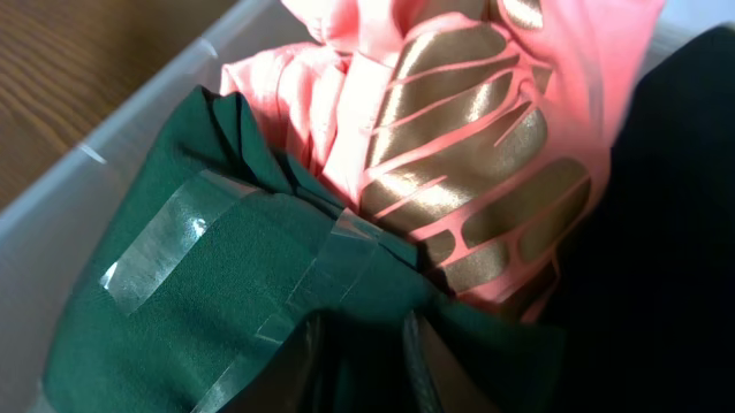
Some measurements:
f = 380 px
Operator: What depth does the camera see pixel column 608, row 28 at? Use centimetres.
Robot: 9.9 centimetres
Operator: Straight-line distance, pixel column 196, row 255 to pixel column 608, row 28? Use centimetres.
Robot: 11.9 centimetres
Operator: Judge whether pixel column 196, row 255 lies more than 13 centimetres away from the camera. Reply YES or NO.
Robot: NO
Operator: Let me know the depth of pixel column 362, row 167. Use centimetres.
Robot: 10.7 centimetres
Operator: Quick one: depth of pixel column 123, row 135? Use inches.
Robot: 4.5 inches
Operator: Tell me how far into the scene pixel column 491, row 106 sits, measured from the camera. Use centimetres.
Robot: 9.7 centimetres
